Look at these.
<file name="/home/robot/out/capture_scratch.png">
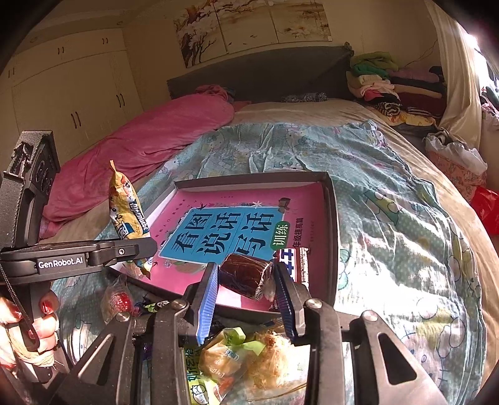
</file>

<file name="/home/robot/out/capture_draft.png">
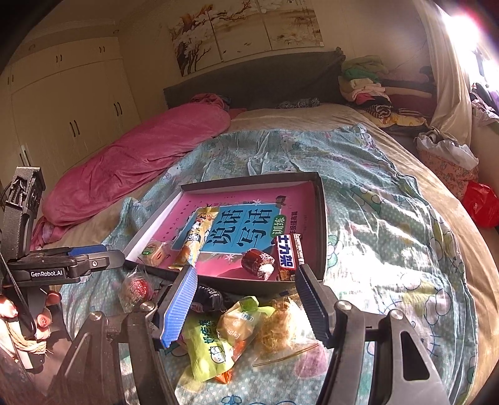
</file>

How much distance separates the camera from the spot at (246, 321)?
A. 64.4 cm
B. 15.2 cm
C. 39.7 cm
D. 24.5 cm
B
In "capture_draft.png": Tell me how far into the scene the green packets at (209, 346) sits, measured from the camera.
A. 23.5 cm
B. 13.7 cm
B
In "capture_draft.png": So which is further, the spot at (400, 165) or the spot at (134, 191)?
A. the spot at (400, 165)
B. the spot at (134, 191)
B
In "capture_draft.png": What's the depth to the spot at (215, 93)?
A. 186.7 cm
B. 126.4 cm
A
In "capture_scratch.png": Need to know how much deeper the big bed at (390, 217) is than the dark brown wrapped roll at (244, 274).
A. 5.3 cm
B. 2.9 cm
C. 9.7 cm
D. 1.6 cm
C
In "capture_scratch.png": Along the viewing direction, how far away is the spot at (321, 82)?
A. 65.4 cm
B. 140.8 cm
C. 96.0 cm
B
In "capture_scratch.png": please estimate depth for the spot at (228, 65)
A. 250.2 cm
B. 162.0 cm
B
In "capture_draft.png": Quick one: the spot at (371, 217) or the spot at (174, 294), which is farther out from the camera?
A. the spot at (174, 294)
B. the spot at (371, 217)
B
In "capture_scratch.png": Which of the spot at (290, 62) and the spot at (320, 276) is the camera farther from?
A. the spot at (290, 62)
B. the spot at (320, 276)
A
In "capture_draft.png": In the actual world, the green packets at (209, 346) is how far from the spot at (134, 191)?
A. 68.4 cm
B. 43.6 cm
A
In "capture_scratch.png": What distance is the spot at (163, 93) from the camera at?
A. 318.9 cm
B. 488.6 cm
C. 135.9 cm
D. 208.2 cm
D
